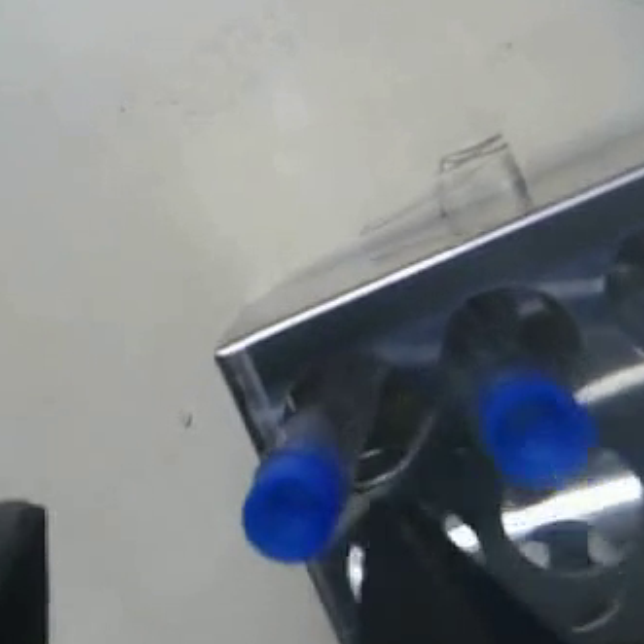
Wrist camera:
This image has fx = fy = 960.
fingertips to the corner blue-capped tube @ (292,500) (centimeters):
2
